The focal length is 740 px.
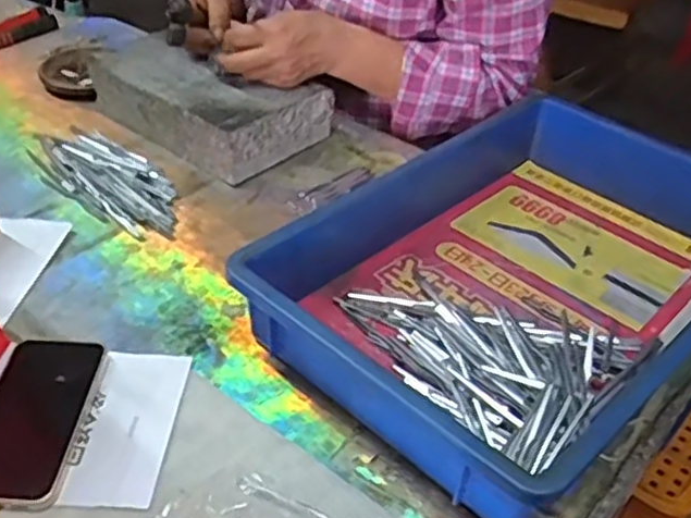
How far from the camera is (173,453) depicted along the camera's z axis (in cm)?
49.5

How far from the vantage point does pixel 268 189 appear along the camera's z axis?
0.76 m

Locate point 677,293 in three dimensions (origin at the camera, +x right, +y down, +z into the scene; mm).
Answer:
(279, 31, 640)

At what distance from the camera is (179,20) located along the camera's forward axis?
30.80 inches

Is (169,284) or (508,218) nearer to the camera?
(169,284)

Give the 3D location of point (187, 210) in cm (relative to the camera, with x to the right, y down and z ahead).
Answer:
(-15.4, -4.6, 72.1)

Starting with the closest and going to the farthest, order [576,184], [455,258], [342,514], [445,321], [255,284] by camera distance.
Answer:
[342,514] < [255,284] < [445,321] < [455,258] < [576,184]

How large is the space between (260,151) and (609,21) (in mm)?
1164

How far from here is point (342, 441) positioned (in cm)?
52.2

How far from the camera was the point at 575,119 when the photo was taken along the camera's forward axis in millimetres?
755

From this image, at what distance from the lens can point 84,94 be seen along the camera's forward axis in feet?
2.87

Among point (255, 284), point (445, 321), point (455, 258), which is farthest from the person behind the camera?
point (455, 258)

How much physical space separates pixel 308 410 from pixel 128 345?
158 millimetres

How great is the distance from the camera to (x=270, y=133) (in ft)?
2.54

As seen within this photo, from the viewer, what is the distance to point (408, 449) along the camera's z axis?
1.618ft

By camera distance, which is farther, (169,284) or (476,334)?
(169,284)

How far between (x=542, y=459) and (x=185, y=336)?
0.29 m

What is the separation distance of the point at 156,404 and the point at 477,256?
1.045 ft

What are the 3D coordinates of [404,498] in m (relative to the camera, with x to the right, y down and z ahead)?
(0.039, 0.162, 0.488)

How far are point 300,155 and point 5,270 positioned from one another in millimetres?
336

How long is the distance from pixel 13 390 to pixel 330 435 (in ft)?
0.77

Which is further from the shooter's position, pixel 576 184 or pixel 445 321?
pixel 576 184

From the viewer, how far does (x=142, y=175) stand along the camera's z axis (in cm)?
74.2
